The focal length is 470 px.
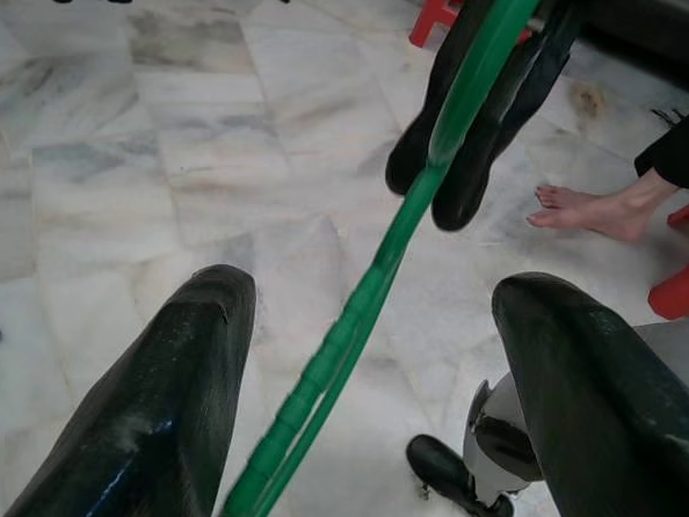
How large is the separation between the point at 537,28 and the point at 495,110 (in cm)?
2.8

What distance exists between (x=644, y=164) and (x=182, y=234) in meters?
0.983

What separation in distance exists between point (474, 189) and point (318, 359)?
0.286 feet

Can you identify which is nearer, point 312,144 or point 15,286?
point 15,286

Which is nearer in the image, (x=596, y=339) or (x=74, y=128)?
(x=596, y=339)

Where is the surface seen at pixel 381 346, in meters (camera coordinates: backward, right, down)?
(-0.912, 0.071, 0.169)

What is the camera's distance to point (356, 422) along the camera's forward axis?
0.828 meters

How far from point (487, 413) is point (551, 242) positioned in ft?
2.524

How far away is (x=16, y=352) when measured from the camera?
82.1 cm

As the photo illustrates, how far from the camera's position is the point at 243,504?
8.2cm

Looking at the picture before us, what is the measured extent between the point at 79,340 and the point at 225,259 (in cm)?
30.2

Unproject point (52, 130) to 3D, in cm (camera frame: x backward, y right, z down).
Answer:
(-106.7, -66.9, -29.4)

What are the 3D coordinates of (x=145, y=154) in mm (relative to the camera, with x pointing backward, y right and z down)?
(-1066, -454, -237)

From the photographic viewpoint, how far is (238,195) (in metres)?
1.045

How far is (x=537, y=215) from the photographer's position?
1.006 meters

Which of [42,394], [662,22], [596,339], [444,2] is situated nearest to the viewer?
[596,339]

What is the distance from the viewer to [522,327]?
8.9 cm

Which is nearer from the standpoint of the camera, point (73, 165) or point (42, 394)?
point (42, 394)

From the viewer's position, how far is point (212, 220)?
1.003 metres

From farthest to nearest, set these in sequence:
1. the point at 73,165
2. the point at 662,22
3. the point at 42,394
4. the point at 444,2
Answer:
the point at 444,2 > the point at 73,165 > the point at 42,394 > the point at 662,22

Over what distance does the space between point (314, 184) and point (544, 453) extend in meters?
1.036

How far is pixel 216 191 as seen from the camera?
1041 millimetres

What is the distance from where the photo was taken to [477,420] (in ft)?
1.537
